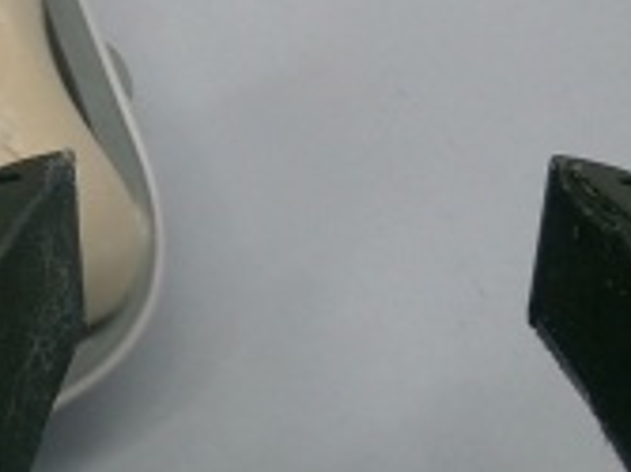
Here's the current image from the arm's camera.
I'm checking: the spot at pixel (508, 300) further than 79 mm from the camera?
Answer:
Yes
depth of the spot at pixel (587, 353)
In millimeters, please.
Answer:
It's about 98 mm away.
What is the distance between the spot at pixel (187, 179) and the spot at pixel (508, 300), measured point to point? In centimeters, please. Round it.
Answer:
Roughly 8 cm.
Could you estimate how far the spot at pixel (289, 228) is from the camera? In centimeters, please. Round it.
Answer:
I'd say 18 cm.
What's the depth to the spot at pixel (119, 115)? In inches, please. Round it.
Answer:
Approximately 6 in.
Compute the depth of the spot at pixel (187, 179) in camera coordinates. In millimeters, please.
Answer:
Estimated at 182 mm.
